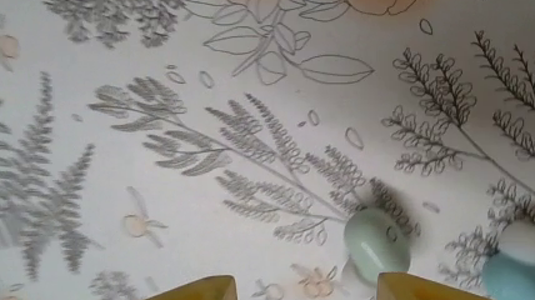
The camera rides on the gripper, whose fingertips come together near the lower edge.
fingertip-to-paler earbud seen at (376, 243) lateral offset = 2.0cm to the right
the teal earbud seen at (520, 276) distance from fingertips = 6.6cm
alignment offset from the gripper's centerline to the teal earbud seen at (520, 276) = 5.7cm to the right and 2.1cm down
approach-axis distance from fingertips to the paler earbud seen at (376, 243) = 3.5cm
